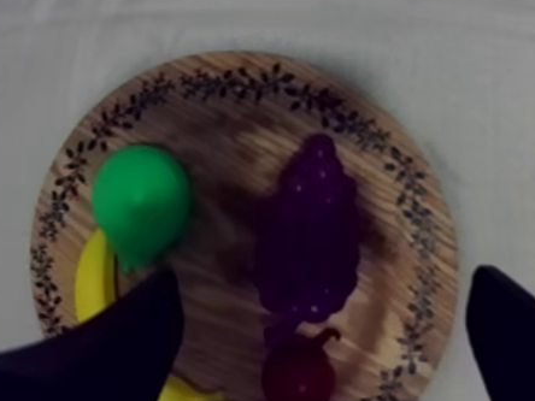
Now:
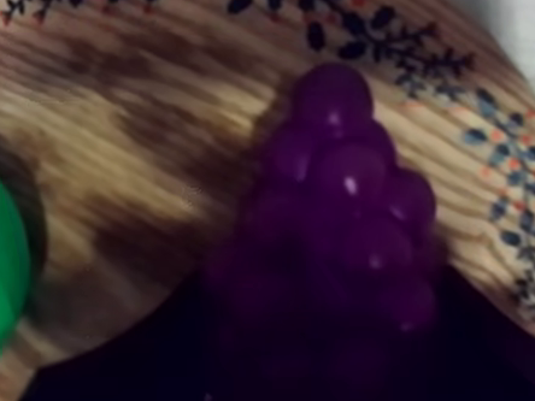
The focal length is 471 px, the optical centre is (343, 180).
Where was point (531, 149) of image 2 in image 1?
[416, 174]
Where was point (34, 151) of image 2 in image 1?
[191, 160]
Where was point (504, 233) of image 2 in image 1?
[404, 211]
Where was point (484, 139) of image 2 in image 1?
[394, 168]
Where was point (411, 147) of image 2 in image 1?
[362, 170]
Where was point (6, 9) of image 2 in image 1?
[185, 92]
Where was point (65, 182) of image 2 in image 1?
[206, 176]
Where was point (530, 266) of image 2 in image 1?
[418, 229]
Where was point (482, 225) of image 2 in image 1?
[393, 207]
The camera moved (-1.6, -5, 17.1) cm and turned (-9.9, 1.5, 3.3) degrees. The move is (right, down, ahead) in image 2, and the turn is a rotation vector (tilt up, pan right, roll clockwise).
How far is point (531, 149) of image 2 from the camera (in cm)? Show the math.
Match in image 1: (416, 174)
Lens distortion: too large to triangulate
Estimated depth ≈ 12.7 cm
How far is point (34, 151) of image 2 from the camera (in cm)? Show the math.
Match in image 1: (191, 160)
Lens distortion: too large to triangulate
Estimated depth ≈ 12.0 cm
